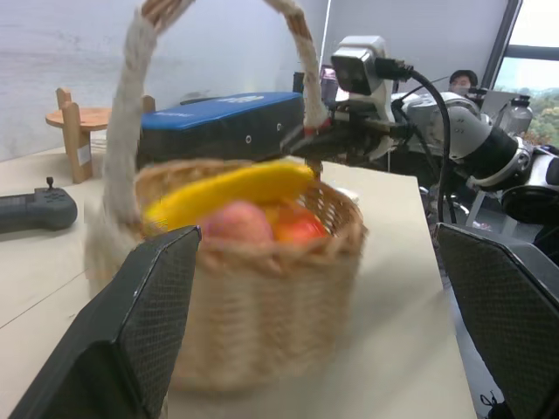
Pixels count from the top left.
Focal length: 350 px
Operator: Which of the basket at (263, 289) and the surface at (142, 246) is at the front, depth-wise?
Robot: the surface at (142, 246)
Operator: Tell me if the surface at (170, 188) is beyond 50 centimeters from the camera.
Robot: no
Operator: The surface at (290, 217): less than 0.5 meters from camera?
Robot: yes
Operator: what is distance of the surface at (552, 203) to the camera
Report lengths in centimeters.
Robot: 37.1 centimeters
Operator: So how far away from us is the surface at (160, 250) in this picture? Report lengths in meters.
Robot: 0.075 meters
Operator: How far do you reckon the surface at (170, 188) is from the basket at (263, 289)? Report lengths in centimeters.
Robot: 16.5 centimeters
